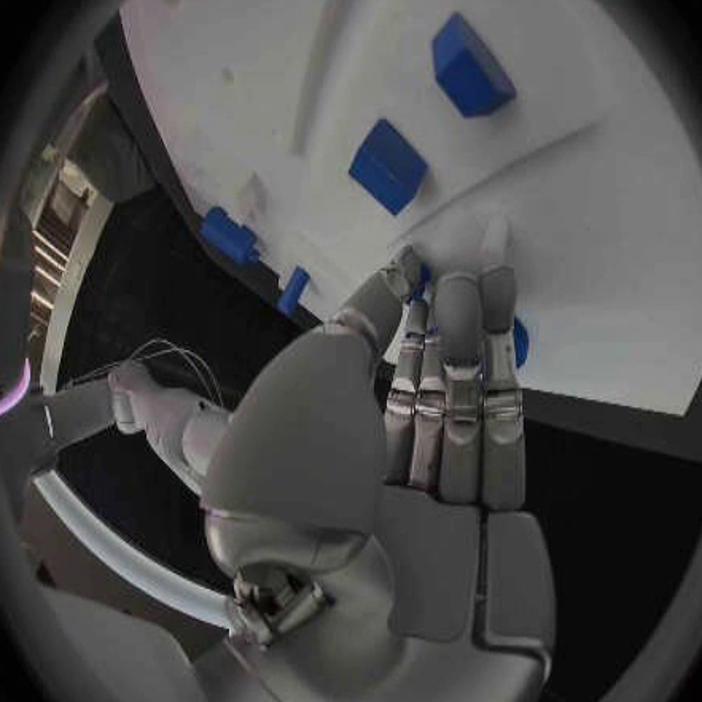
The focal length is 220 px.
closest between pixel (193, 457) and pixel (545, 382) - pixel (545, 382)
closest between pixel (288, 220) and pixel (549, 320) - pixel (549, 320)
closest between pixel (392, 193) and pixel (287, 174) - pixel (392, 193)
point-to-point distance pixel (549, 320)–pixel (392, 193) - 10.1 cm
estimated 3D distance, pixel (308, 136) to pixel (288, 220) - 8.3 cm
pixel (308, 136) distance from lens - 8.3 cm
spatial distance pixel (545, 382) to pixel (193, 457) - 37.8 cm
